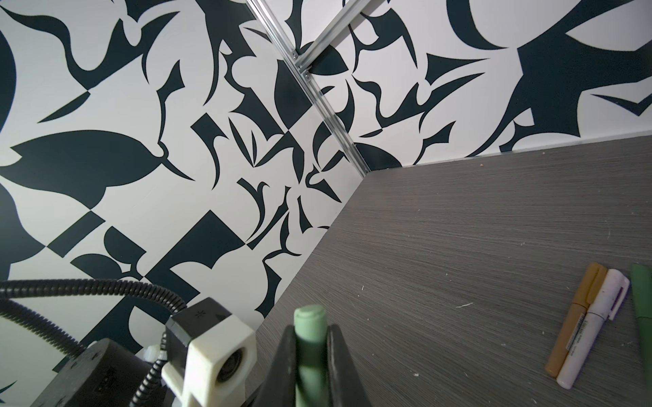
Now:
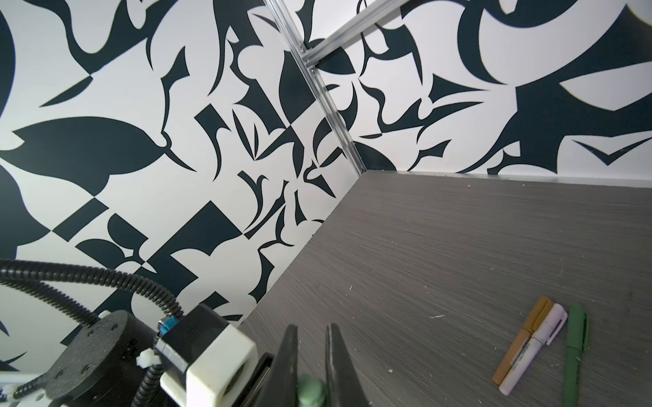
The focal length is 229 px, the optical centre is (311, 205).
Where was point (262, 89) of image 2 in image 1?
[257, 97]
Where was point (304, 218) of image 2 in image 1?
[309, 225]
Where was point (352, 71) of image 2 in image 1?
[345, 69]
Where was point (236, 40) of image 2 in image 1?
[230, 52]
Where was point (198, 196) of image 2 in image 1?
[196, 206]
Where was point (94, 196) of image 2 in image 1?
[90, 210]
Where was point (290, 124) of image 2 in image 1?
[288, 130]
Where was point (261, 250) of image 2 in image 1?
[266, 261]
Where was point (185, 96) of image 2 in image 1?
[181, 106]
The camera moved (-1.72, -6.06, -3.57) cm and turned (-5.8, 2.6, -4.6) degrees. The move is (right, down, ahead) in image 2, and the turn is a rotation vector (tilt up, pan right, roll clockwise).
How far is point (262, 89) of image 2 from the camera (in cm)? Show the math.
Match in image 1: (257, 97)
Lens distortion: small, but non-square pixels can throw off triangulation
Depth ≈ 67.0 cm
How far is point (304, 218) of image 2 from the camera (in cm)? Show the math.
Match in image 1: (309, 225)
Lens distortion: small
With the camera's turn undone = (309, 225) rotated by (5.8, -2.6, 4.6) degrees = (298, 201)
Parallax in y = 201 - 218 = -17 px
Pixels from centre = 201 - 205 = -4 px
Depth = (focal length * move down - pixels from centre * move ahead) / parallax = (229 * (-6.06) - (-4) * (-3.57)) / (-17) = (-1387.74 - 14.28) / (-17) = -1402.02 / (-17) = 82.5 cm
